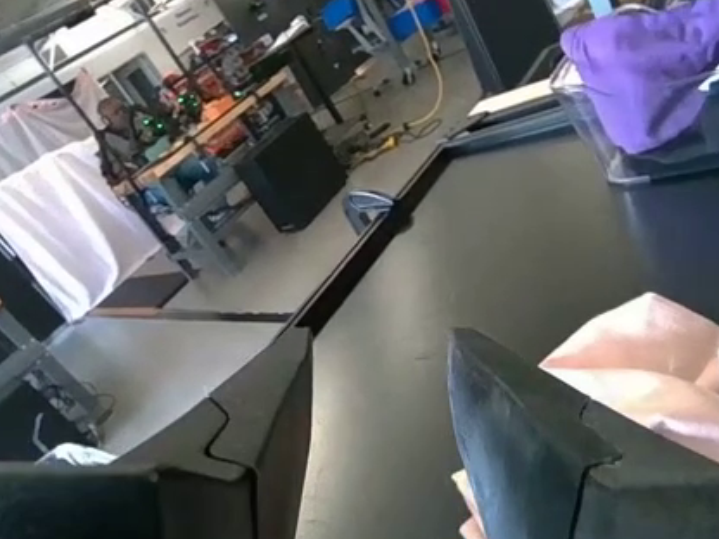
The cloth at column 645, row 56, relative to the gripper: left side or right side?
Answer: Should be right.
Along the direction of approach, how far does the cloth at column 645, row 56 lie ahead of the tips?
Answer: 344 mm in the pointing direction.
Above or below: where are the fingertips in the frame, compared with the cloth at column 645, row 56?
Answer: In the frame, the fingertips are below the cloth at column 645, row 56.
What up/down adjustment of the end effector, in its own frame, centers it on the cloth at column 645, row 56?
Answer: It's 56 mm up in the gripper's frame.
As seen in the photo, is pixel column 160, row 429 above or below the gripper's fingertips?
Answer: In the photo, pixel column 160, row 429 is below the gripper's fingertips.
